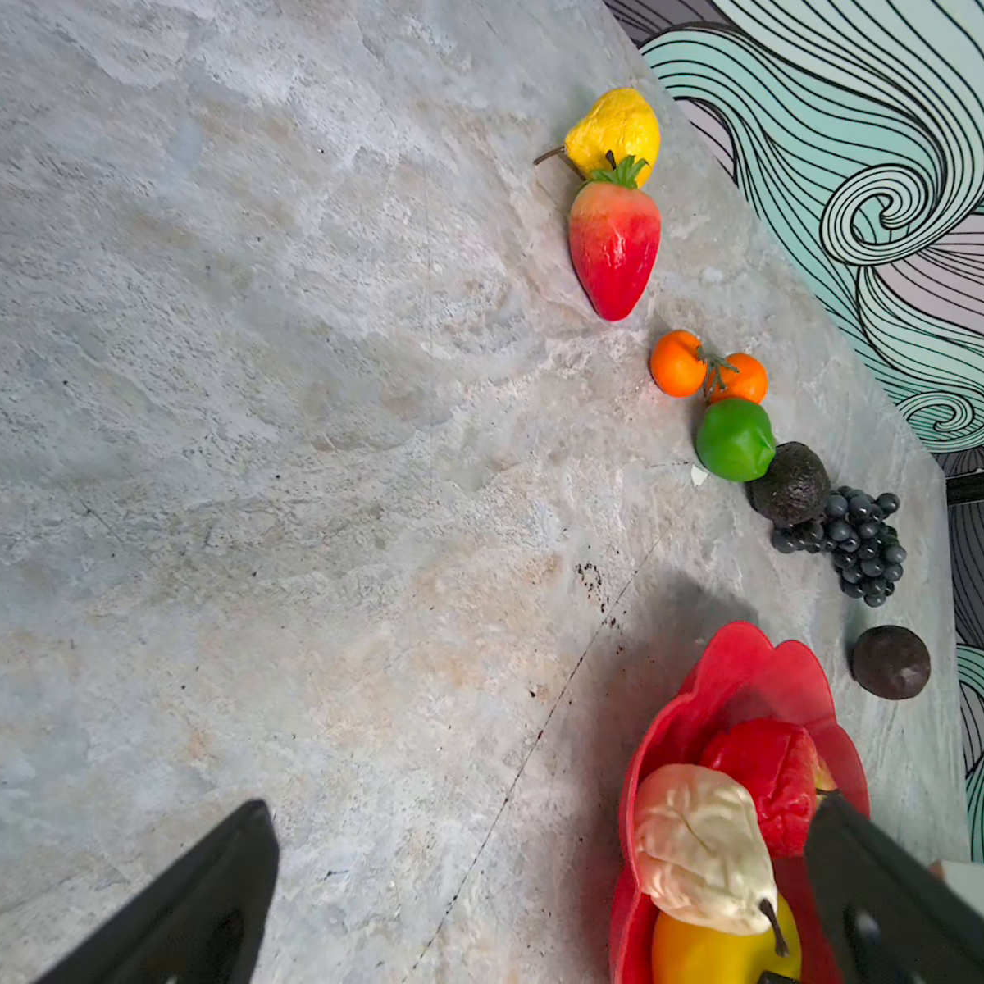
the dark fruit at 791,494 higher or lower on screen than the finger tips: higher
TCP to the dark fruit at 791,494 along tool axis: 0.305 m
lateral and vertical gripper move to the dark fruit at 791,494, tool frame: right 0.190 m, down 0.088 m
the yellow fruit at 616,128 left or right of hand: right
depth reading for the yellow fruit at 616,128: 0.343 m
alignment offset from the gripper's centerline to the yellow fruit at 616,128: right 0.051 m, up 0.130 m
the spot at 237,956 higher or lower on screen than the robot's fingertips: lower
